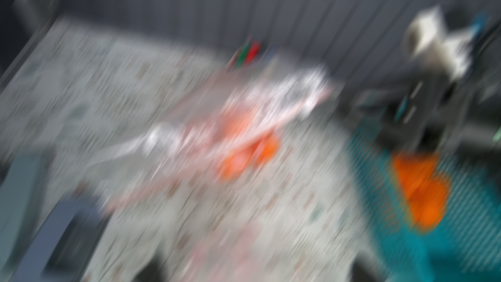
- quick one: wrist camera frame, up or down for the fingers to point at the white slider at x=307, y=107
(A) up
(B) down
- A
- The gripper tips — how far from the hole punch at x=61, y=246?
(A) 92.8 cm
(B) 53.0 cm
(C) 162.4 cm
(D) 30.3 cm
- D
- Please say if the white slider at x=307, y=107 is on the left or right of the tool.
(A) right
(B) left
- A
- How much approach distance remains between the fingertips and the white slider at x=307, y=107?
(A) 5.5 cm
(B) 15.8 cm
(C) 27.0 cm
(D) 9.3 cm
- B
